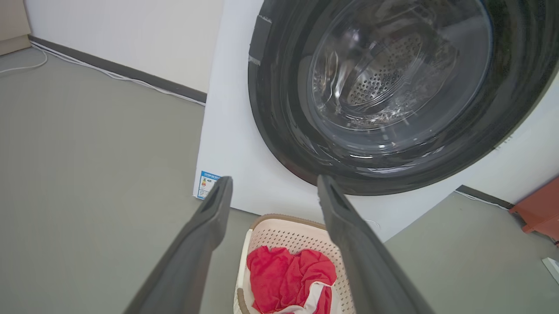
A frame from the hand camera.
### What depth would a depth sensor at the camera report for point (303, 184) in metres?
0.530 m

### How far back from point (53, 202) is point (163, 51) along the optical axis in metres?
0.368 m

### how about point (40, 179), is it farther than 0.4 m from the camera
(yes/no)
Yes

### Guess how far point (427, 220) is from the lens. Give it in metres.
0.866 m

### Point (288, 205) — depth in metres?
0.590 m

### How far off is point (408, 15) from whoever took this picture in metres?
0.324 m

